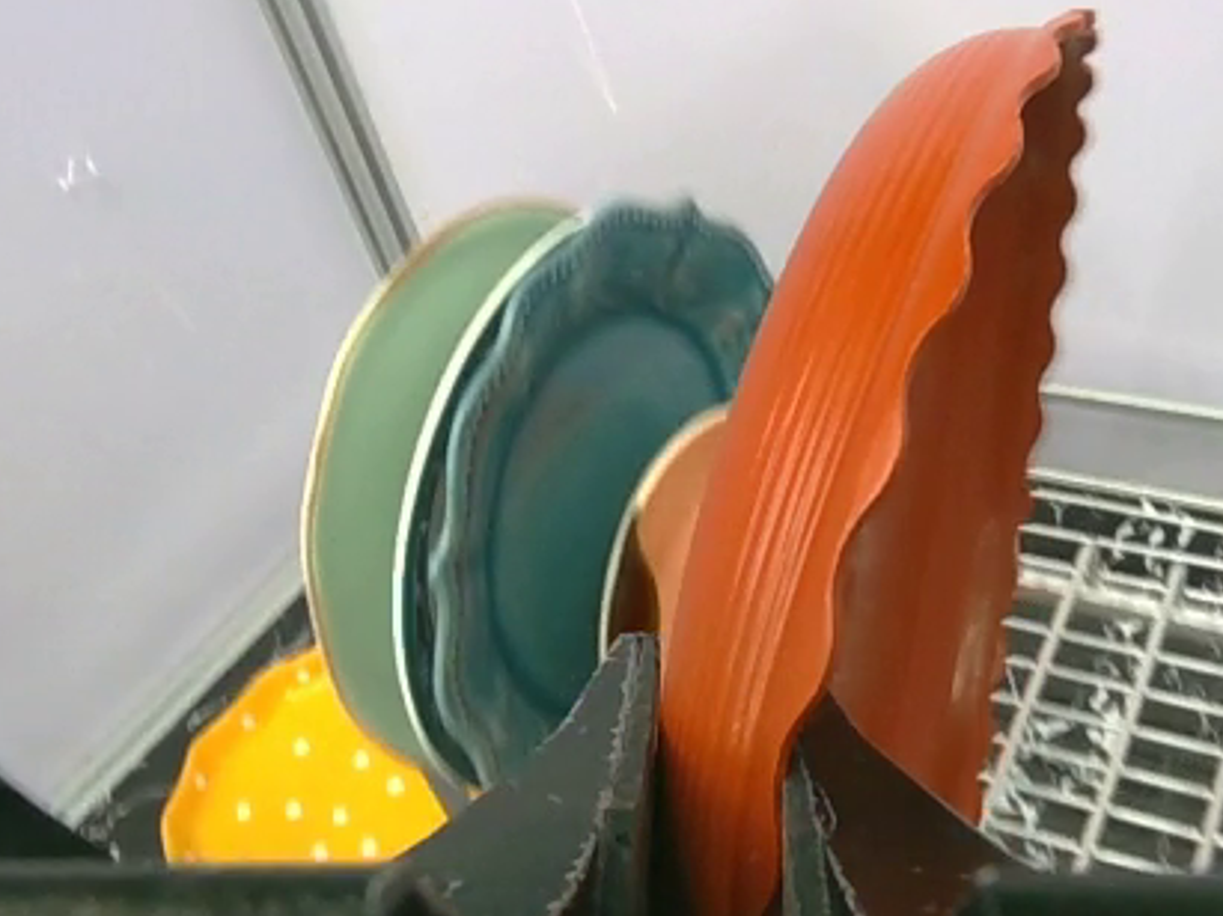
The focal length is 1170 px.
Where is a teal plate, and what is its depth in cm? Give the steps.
Location: (626, 334)
Endpoints: (435, 711), (690, 206)
Apparent size = sqrt((690 - 435)^2 + (711 - 206)^2) = 566 px
Real size ≈ 16.8 cm
Depth = focal length * real size / apparent size = 1170 * 16.8 / 566 = 34.7 cm
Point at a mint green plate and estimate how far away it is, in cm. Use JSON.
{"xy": [379, 414], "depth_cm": 31.5}
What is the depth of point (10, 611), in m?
0.717
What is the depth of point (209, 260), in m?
0.776
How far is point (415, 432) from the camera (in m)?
0.308
